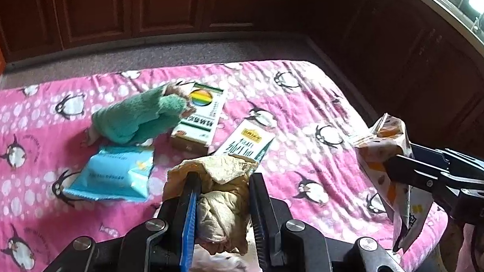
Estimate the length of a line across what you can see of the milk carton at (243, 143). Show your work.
Actual span ≈ 4.8 cm
Edges: (230, 136), (264, 155)
Apparent span = √((264 − 230)² + (155 − 136)²) = 39 px
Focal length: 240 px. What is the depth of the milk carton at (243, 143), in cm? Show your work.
Depth = focal length × actual span ÷ apparent span = 240 × 4.8 ÷ 39 = 29.5 cm
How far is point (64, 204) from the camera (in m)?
0.233
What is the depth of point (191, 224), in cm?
8.6
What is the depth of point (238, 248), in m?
0.103
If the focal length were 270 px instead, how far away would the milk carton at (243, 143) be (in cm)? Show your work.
Depth = focal length × actual span ÷ apparent span = 270 × 4.8 ÷ 39 = 33.2 cm
